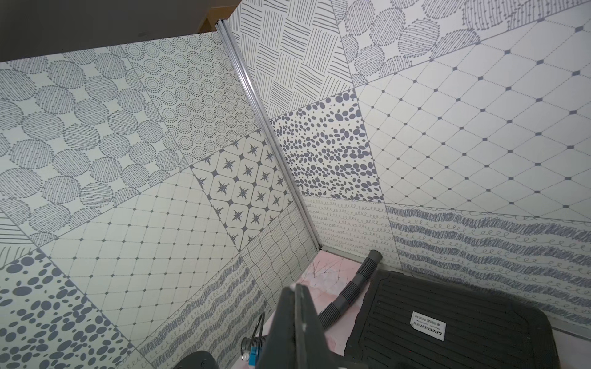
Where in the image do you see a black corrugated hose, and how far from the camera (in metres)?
(351, 294), 0.688 metres

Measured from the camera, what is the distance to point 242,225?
0.769m

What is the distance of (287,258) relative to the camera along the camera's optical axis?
0.922 meters

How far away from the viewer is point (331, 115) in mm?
618

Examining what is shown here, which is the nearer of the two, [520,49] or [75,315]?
[520,49]

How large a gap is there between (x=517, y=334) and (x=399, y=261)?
319 millimetres

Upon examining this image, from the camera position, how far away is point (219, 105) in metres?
0.709

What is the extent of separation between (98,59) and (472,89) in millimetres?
818

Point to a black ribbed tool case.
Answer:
(447, 319)

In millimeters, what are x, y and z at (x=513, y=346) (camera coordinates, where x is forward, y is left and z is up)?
(407, -435, -307)

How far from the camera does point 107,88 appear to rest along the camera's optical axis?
1.671 feet

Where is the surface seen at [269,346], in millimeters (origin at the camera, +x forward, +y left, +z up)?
(62, 7, -47)

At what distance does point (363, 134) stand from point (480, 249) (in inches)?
15.67

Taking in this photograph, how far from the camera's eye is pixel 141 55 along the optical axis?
1.824 feet

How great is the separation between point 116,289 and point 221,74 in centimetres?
66.3

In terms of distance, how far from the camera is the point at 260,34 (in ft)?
2.100

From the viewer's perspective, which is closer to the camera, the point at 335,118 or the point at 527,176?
the point at 527,176

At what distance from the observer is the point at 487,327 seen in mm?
447

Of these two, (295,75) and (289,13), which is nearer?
(289,13)
